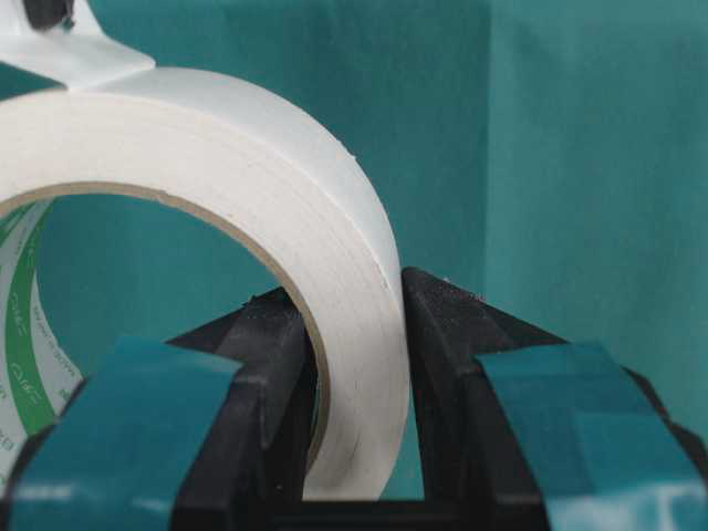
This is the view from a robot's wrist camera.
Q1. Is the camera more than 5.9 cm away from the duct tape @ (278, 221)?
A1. yes

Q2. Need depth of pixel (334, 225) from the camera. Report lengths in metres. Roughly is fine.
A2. About 0.12 m from the camera.

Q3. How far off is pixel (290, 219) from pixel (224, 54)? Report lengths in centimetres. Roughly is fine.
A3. My estimate is 19 cm.

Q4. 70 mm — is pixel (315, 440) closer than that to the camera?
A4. no

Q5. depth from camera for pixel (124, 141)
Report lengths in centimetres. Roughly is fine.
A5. Somewhere near 11 cm.

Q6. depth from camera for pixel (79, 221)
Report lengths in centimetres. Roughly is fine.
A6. I'd estimate 30 cm.

